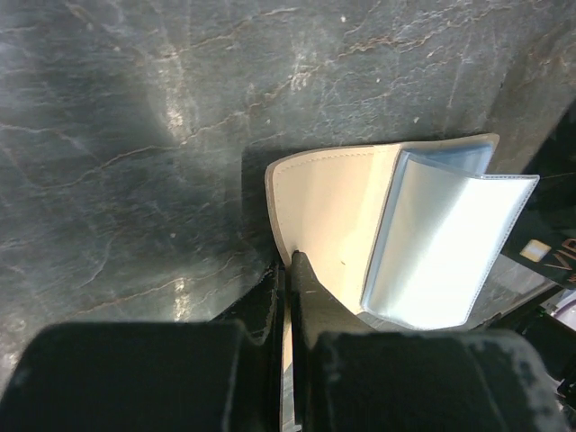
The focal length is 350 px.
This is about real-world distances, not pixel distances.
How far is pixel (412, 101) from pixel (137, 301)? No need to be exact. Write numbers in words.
five inches
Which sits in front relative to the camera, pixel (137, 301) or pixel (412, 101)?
pixel (137, 301)
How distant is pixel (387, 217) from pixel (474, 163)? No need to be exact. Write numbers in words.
two inches
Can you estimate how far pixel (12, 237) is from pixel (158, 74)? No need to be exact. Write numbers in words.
two inches
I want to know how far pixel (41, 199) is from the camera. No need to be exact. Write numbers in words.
four inches
